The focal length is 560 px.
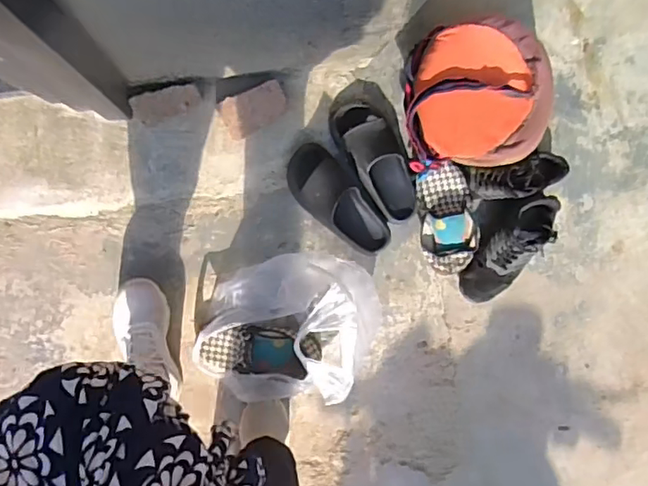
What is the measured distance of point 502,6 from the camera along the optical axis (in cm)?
102.3

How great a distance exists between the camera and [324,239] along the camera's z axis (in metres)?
1.050

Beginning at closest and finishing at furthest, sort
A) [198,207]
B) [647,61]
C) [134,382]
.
1. [134,382]
2. [198,207]
3. [647,61]

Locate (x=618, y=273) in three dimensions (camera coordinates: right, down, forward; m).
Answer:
(0.597, 0.062, 1.138)

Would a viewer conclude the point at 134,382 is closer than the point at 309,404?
Yes

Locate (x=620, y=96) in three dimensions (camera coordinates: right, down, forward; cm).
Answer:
(59.3, -29.3, 112.2)

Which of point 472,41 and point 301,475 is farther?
point 301,475

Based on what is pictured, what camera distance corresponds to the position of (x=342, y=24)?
745mm

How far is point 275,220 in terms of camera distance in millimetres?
1037

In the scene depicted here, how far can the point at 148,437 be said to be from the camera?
366 millimetres

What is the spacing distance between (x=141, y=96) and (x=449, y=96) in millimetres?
498

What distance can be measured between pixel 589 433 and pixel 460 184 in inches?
23.29

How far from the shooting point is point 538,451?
1138 millimetres

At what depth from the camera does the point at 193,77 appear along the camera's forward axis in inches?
37.28

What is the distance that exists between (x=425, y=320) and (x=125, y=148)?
633mm

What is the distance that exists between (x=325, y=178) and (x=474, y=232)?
0.985 feet

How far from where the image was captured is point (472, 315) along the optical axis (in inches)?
42.90

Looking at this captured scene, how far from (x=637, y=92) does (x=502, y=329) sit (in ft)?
1.796

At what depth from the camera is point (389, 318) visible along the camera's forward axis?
3.525 feet

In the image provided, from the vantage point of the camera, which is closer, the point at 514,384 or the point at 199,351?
the point at 199,351

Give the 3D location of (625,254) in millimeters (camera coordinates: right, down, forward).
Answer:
(612, 24, 1141)

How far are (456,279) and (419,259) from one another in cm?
8.2

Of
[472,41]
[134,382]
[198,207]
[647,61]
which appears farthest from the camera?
[647,61]
